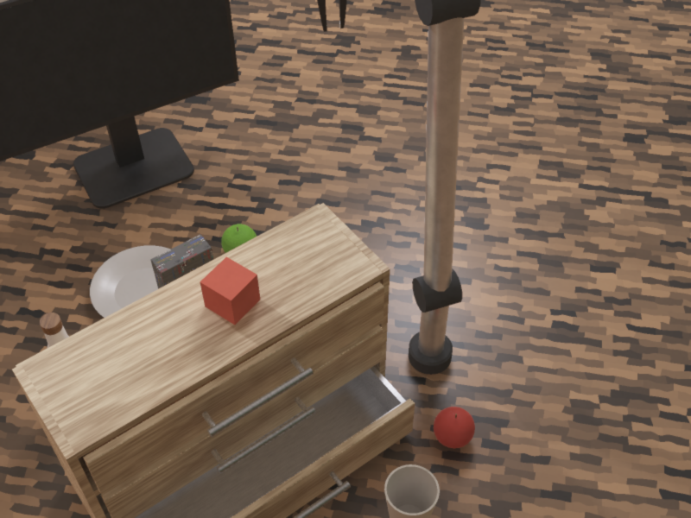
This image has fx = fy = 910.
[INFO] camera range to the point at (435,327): 1.48 meters
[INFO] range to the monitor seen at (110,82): 1.72 meters
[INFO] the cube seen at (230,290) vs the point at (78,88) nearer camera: the cube seen at (230,290)
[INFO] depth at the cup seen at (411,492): 1.38 meters
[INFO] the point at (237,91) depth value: 2.06 meters
